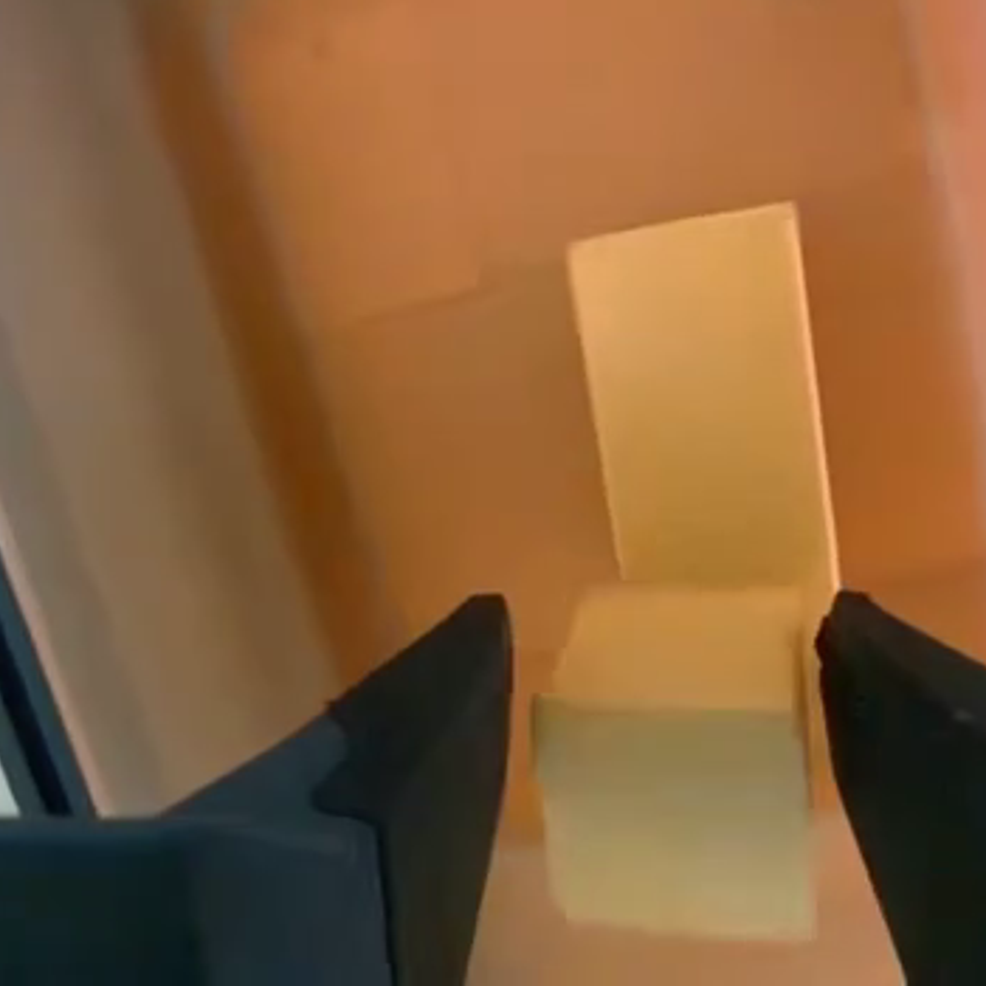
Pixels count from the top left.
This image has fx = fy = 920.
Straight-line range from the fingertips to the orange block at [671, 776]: 0.6 inches.
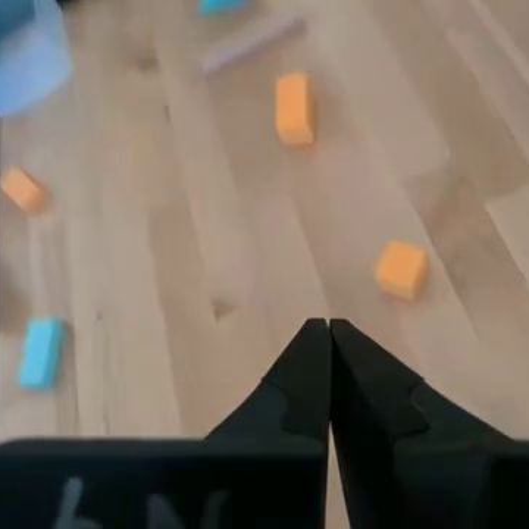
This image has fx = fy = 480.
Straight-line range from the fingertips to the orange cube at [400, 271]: 9.8 inches.
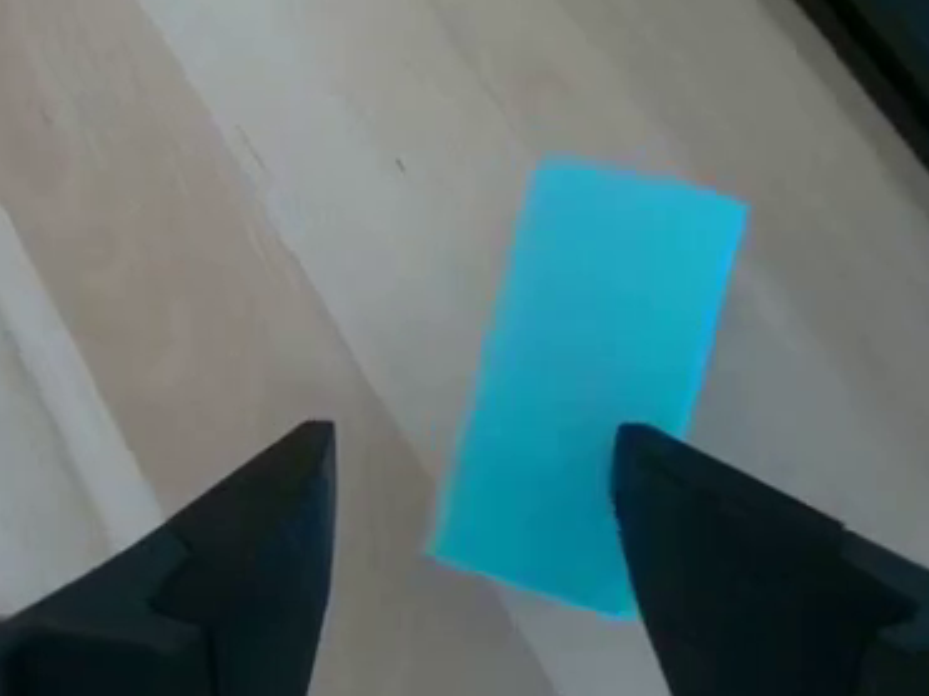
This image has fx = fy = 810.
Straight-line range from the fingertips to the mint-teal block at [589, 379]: 1.1 inches.
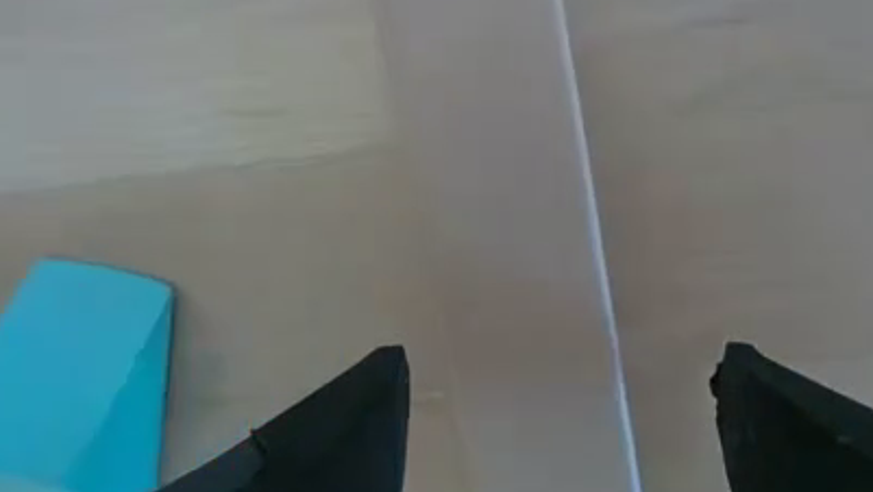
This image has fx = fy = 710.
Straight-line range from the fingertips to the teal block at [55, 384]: 3.7 inches.
